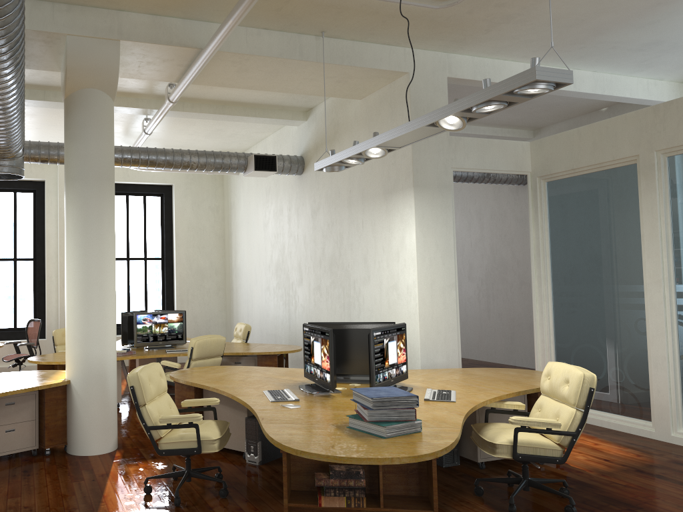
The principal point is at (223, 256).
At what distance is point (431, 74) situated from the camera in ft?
23.3

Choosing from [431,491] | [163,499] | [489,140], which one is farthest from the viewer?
[489,140]

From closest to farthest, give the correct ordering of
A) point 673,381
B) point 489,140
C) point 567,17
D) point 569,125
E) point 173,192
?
point 673,381 → point 567,17 → point 489,140 → point 569,125 → point 173,192

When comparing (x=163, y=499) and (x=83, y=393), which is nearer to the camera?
(x=163, y=499)

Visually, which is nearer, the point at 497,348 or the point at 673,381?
the point at 673,381

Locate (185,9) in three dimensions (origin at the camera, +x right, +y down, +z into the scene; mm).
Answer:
(-384, -2474, 5939)

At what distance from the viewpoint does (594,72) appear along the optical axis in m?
7.96

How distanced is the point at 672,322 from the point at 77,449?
609cm

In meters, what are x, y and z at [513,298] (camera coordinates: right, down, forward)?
(5.64, 0.82, 11.49)

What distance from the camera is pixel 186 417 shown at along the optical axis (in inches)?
176

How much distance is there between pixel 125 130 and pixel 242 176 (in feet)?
9.60

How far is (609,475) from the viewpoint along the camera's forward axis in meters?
4.98

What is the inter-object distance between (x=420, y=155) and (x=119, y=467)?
4.79 metres

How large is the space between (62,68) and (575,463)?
21.0 feet

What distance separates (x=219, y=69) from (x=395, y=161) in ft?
7.96

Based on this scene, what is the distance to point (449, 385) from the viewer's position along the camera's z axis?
520 centimetres

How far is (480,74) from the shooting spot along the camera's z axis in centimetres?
734

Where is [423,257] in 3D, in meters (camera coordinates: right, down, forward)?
(2.35, 0.01, 6.92)

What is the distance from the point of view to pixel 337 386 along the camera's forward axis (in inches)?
208

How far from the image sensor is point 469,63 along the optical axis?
730cm

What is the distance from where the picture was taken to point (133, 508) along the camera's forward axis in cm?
445

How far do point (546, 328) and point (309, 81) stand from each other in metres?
4.24

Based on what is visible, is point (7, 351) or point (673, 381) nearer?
point (673, 381)
